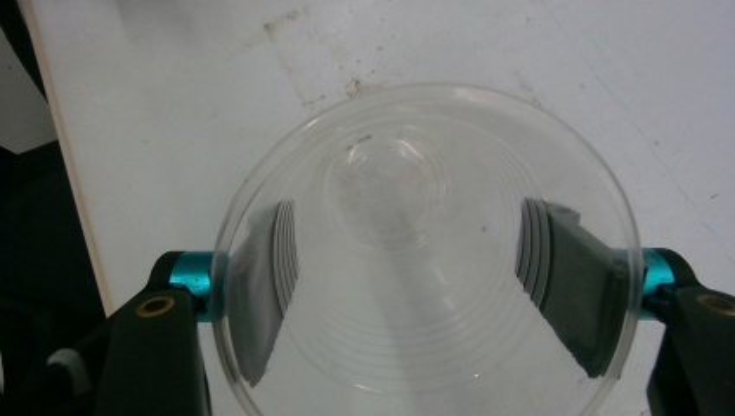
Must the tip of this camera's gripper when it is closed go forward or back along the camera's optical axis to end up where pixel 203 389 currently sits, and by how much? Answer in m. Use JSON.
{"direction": "back", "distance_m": 0.061}

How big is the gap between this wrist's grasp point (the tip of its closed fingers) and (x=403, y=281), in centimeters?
8.6

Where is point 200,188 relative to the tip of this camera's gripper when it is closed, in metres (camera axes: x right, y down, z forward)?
(-0.104, -0.018, 0.102)

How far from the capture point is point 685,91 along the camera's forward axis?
0.207 meters

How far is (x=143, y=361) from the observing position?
0.054 metres

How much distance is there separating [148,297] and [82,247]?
0.388 metres

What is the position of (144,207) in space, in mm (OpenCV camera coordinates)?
(-127, 0, 214)

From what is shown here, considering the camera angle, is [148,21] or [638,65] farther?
[148,21]

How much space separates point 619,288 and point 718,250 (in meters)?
0.169

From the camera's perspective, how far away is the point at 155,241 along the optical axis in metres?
0.209

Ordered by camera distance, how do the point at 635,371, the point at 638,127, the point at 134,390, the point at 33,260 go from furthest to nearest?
1. the point at 33,260
2. the point at 638,127
3. the point at 635,371
4. the point at 134,390

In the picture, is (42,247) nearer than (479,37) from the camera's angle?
No

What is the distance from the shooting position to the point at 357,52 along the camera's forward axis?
22.7 cm

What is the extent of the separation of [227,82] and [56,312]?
0.980 feet

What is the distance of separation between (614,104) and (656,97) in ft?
0.075

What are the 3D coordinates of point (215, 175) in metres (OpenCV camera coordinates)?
(-0.086, -0.018, 0.215)

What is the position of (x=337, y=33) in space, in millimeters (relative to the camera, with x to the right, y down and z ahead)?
(-18, -107, 232)

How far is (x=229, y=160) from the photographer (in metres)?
0.217

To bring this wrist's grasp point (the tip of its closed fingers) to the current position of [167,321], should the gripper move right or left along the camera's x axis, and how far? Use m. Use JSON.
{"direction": "left", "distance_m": 0.042}

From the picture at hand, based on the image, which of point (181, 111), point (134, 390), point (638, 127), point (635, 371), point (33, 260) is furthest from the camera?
point (33, 260)

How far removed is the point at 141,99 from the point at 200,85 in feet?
0.124

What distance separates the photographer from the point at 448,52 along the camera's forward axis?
0.732 feet

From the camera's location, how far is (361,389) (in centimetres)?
18.2

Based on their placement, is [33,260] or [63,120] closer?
[63,120]

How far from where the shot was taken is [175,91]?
0.230m

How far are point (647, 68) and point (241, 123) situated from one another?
235 mm

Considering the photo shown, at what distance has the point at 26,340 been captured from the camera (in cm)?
34.0
